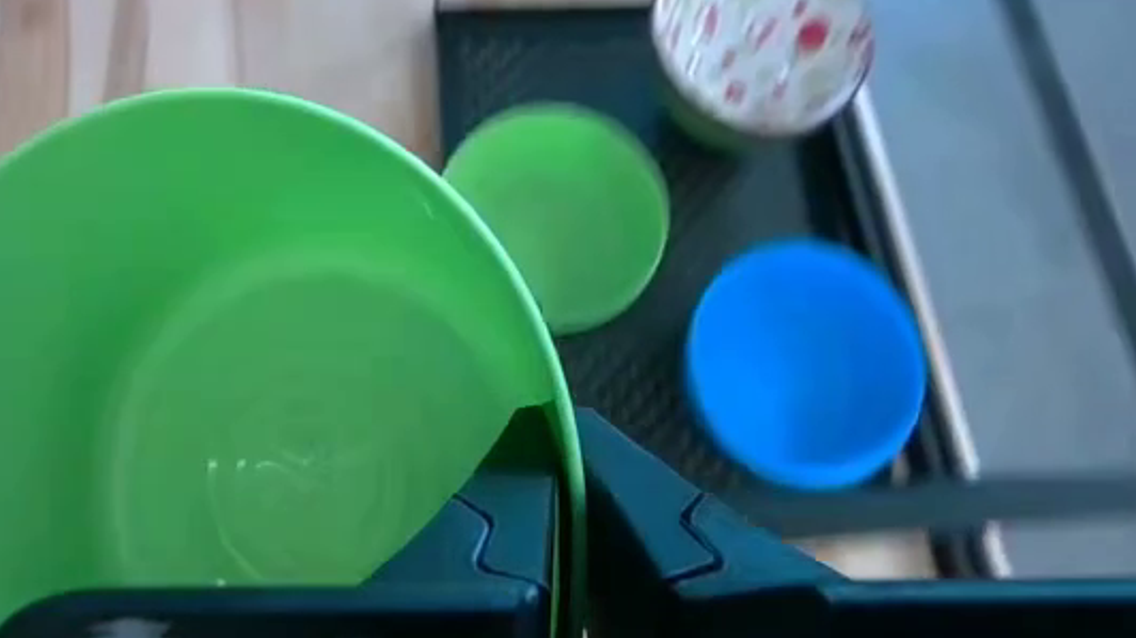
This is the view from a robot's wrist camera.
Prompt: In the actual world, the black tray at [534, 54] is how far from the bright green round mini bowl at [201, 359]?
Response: 34.9 cm

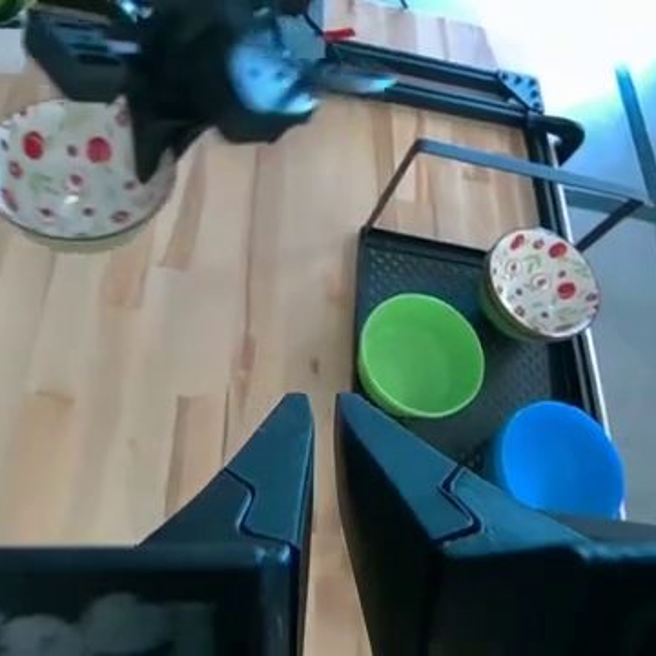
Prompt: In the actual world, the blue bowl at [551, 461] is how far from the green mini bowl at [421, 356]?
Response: 15.7 cm

